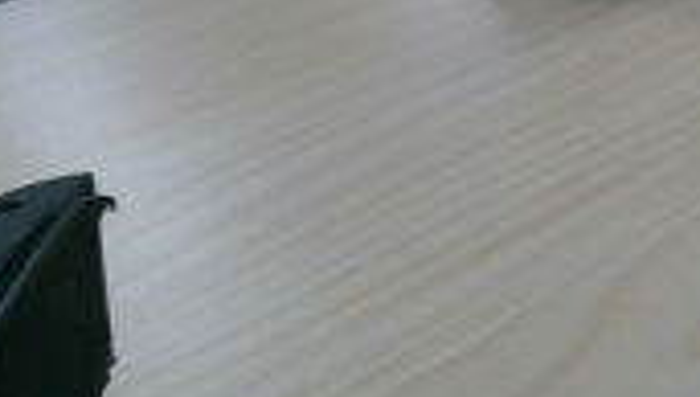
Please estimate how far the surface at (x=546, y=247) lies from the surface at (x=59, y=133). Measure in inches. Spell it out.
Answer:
Six inches.
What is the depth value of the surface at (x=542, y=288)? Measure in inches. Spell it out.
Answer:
Seven inches.
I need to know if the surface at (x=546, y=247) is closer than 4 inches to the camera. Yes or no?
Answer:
No.
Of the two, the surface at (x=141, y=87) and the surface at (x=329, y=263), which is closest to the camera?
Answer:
The surface at (x=329, y=263).
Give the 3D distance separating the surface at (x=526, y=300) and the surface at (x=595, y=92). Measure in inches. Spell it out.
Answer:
Three inches.
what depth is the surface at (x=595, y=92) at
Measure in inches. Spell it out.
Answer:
Ten inches.
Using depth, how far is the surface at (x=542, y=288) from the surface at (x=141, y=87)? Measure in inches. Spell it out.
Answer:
Six inches.
